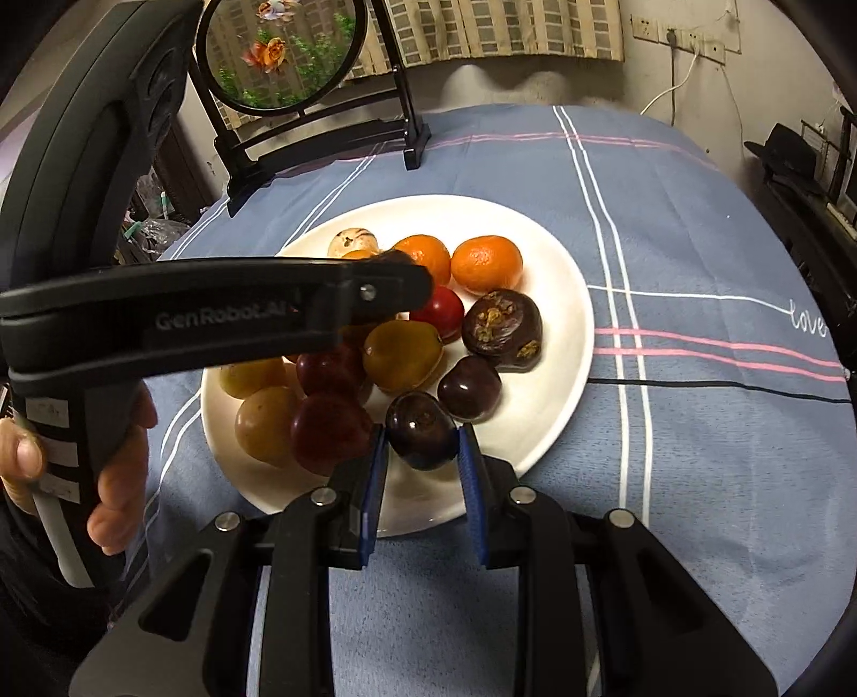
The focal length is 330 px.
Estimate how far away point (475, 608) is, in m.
0.112
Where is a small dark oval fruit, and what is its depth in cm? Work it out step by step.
Position in the image: (421, 429)
Opposite edges: (396, 398), (444, 462)
Apparent size = √((444 - 396)² + (462 - 398)²) = 80 px
True size ≈ 2.9 cm
Distance = focal length × true size / apparent size = 330 × 2.9 / 80 = 12.0 cm
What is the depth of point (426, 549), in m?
0.134
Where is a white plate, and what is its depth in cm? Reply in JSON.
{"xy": [540, 400], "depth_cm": 15.0}
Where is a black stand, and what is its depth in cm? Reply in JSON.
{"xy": [248, 175], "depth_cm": 48.6}
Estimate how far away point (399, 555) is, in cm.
13.4
